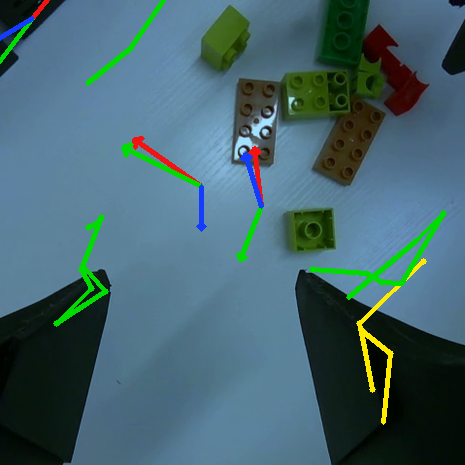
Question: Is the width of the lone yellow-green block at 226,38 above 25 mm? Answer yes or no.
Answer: Yes.

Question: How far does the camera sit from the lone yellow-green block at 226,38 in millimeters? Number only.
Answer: 265

